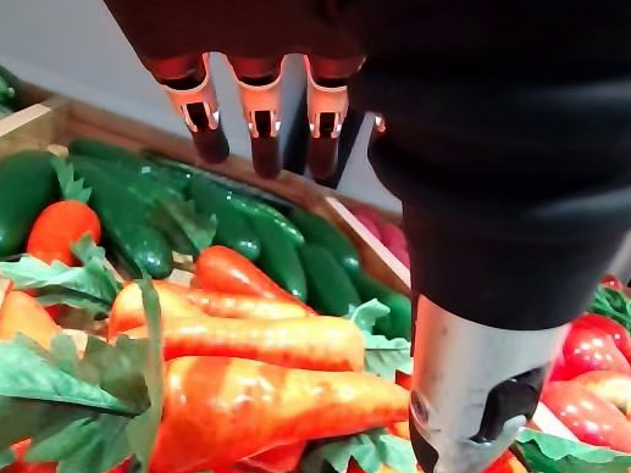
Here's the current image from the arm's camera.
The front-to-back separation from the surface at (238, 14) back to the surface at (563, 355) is 302 mm.
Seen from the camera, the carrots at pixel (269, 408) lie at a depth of 148 mm.
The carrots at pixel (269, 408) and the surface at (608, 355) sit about 375 mm from each other.
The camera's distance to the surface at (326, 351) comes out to 208 mm.
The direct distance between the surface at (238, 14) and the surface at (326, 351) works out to 174 mm.
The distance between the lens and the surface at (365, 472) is 170 mm.
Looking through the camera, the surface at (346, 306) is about 325 mm away.
